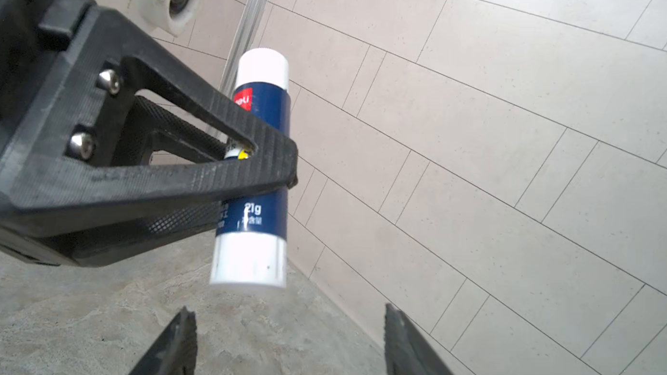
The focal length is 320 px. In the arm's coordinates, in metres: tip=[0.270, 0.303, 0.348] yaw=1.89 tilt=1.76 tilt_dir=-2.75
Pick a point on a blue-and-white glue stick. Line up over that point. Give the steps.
Blue-and-white glue stick: pixel (264, 213)
Going straight down, the gripper lands: below the picture
Error right in the picture ≈ -0.014 m
Error up in the picture ≈ 0.021 m
Picture right, in the arm's axes = (cos(yaw), sin(yaw)) = (cos(1.89), sin(1.89)) = (-0.314, 0.949)
Picture up, in the arm's axes = (-sin(yaw), cos(yaw)) = (-0.949, -0.314)
Move = error right × picture right + error up × picture up = -0.014 × (-0.314, 0.949) + 0.021 × (-0.949, -0.314) = (-0.016, -0.020) m
Goal = tip + move = (0.270, 0.303) + (-0.016, -0.020) = (0.254, 0.283) m
Distance to move = √((-0.016)² + (-0.020)²) = 0.026 m
Lined up before the move (within 0.02 m)? 0.026 ≥ 0.02, so no
